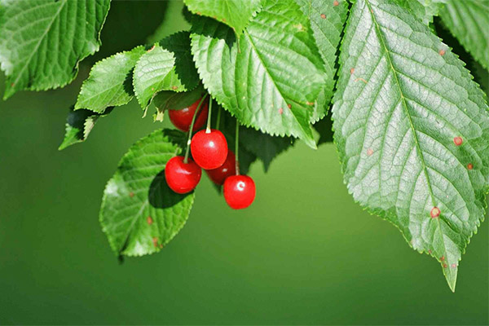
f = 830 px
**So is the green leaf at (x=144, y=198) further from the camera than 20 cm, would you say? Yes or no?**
Yes

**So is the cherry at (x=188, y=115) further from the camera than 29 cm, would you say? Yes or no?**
Yes

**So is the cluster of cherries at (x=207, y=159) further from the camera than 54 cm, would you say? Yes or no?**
No

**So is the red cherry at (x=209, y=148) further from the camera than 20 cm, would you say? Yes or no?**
Yes

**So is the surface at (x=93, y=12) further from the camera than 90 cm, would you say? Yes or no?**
No

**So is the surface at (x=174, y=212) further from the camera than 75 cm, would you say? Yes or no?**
No

